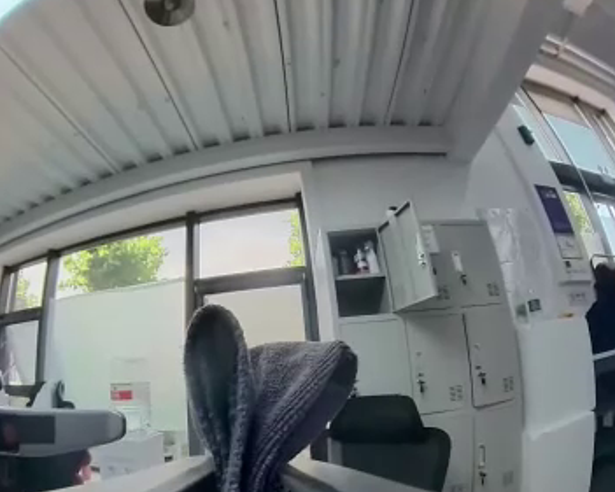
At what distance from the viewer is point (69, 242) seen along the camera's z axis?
2127 mm

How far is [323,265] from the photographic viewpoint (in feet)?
4.565

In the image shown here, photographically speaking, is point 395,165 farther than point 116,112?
Yes

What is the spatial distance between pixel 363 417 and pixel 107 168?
8.589 feet

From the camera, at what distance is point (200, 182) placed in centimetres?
207.7

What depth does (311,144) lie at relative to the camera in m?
2.115

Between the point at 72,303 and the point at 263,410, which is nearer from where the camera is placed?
the point at 263,410

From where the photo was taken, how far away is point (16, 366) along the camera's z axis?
5.076 ft

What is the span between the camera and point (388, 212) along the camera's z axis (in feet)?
4.874

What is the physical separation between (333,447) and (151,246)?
218.8cm

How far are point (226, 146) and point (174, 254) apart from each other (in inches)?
39.68

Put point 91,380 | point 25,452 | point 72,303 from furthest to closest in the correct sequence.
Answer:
point 72,303 → point 91,380 → point 25,452

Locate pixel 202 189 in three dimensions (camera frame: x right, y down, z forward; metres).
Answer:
(-0.811, -0.478, 2.065)

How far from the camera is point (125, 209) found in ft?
6.539

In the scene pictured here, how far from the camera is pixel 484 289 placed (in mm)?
1267

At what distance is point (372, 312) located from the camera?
4.624 ft

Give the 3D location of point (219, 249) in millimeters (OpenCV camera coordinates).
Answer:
(-733, 10, 2208)

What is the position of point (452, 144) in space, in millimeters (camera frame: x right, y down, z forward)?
(1196, -866, 2208)

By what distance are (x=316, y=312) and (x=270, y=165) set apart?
1.190 metres

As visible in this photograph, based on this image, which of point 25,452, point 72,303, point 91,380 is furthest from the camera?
point 72,303

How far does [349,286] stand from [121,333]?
1.894 metres

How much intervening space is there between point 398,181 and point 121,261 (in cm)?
247.1
